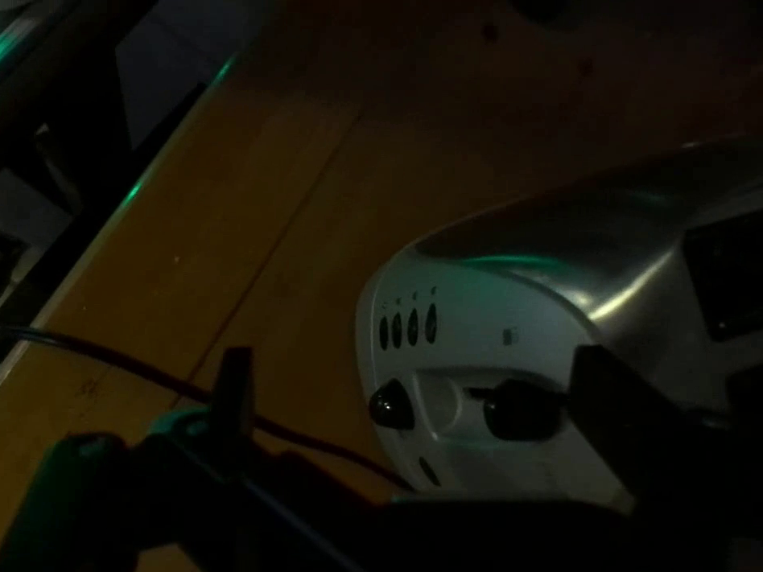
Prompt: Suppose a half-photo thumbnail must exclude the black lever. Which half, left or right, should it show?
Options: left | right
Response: left

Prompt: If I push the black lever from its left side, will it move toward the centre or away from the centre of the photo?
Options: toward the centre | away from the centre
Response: away from the centre

